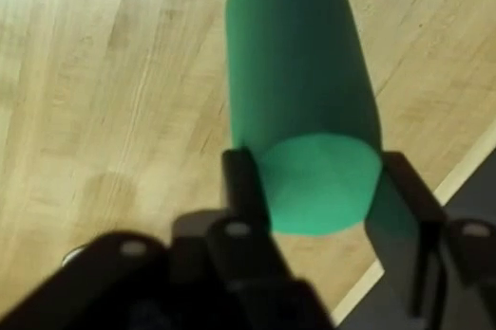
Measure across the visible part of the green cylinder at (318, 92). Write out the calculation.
Real size ≈ 3.5 cm
Edge pixels: (230, 109), (370, 82)
Size in pixels = √((370 − 230)² + (109 − 82)²) = 143 px
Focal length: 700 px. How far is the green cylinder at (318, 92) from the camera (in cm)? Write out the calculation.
Distance from the camera = focal length × real size ÷ size in pixels = 700 × 3.5 ÷ 143 = 17.1 cm
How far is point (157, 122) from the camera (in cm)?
51.8
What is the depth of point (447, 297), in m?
0.126
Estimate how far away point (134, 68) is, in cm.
48.3
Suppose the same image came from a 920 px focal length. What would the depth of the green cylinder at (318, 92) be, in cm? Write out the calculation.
Distance from the camera = focal length × real size ÷ size in pixels = 920 × 3.5 ÷ 143 = 22.5 cm
